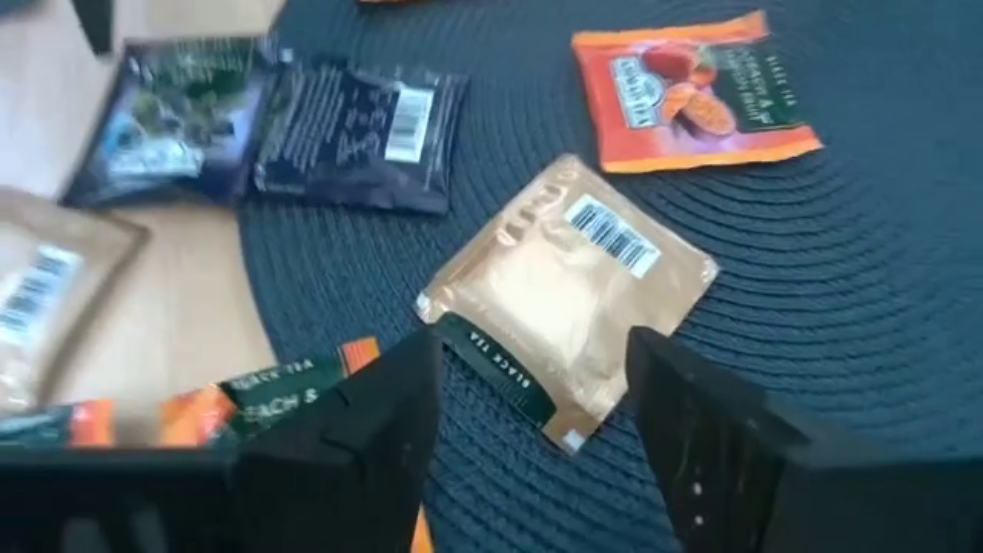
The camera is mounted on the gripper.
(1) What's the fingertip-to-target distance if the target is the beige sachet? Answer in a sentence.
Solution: The beige sachet is located 4.9 cm from the end effector's fingertips.
